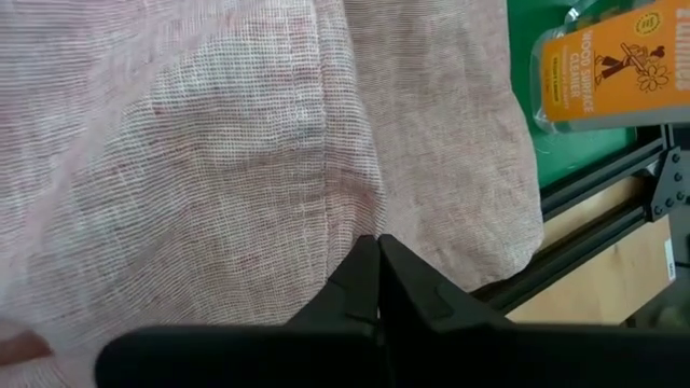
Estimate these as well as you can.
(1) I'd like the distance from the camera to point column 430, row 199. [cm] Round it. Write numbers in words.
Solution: twenty-three centimetres
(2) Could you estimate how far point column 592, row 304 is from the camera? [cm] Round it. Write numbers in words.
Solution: thirty-five centimetres
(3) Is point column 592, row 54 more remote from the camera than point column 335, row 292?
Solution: yes
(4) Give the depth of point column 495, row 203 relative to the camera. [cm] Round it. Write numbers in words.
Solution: twenty-four centimetres
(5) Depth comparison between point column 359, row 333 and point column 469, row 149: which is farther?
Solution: point column 469, row 149
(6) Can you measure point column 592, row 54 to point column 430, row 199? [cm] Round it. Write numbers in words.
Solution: sixteen centimetres
